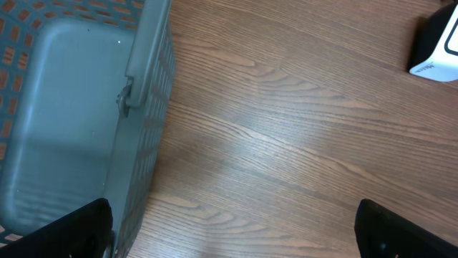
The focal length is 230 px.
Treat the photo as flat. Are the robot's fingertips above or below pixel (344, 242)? above
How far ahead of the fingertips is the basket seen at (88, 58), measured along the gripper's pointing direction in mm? 347
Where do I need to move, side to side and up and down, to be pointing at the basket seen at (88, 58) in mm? left 249, then up 6
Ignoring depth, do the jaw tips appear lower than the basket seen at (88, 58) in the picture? yes
